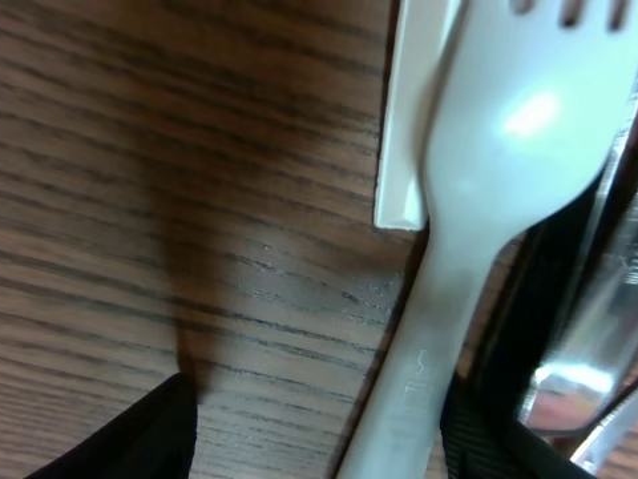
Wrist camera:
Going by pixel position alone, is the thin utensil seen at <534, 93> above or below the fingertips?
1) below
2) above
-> 2) above
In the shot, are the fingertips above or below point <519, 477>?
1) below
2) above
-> 2) above
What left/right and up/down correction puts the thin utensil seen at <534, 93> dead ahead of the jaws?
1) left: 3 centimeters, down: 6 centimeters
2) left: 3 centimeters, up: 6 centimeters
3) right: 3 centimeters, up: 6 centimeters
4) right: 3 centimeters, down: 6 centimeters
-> 3) right: 3 centimeters, up: 6 centimeters
